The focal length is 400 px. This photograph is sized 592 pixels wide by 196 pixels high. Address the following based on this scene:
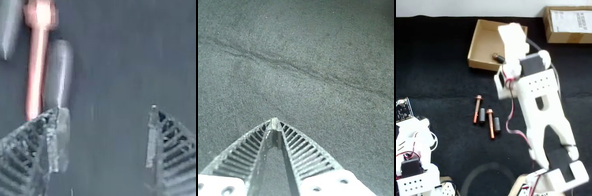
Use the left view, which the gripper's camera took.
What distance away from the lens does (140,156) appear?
27.7 cm

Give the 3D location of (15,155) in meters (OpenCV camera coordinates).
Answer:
(-0.022, 0.015, 0.109)

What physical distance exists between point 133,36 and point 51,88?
0.063 metres

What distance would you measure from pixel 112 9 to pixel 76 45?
3.3 centimetres

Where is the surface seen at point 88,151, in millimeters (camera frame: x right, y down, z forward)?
(-6, 37, 278)

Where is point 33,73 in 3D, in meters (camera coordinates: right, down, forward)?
(-0.042, -0.016, 0.257)

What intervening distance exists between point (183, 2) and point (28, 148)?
0.535ft

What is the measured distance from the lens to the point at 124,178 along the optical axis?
283 mm

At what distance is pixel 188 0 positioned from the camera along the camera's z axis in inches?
9.43

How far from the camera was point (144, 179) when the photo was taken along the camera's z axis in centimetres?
28.3

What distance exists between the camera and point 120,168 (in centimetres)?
28.1

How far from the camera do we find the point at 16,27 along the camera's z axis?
0.249 m

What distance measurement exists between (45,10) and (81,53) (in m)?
0.036

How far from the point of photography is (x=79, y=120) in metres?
0.271

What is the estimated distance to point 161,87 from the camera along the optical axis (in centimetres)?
26.0

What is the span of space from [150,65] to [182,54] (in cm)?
2.1

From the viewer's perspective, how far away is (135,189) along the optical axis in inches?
11.24

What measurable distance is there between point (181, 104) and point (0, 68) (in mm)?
122
